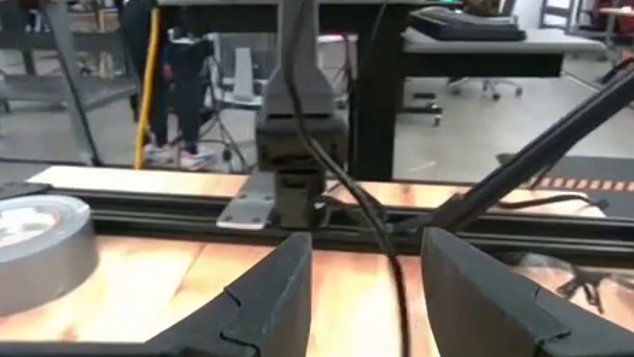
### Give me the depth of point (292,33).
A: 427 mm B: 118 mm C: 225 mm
A

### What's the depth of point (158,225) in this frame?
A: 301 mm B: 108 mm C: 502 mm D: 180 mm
C

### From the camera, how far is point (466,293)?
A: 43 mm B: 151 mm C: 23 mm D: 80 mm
D

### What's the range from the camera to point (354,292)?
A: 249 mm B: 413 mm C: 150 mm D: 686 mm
B

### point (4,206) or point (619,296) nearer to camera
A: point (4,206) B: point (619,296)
B

